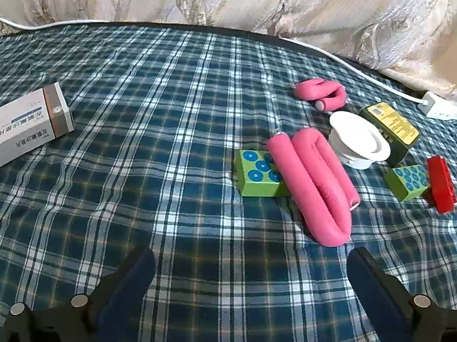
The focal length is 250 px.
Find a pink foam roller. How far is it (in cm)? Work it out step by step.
Position in the image: (324, 194)
Endpoints: (294, 135), (347, 239)
Apparent size = sqrt((347 - 294)^2 + (239 - 135)^2) = 117 px
Real size ≈ 7.4 cm
Depth = focal length * real size / apparent size = 250 * 7.4 / 117 = 15.8 cm
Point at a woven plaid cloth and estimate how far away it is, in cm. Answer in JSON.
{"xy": [252, 329], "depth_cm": 10.7}
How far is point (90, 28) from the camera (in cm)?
29.8
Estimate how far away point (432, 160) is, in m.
0.227
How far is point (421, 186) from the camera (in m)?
0.200
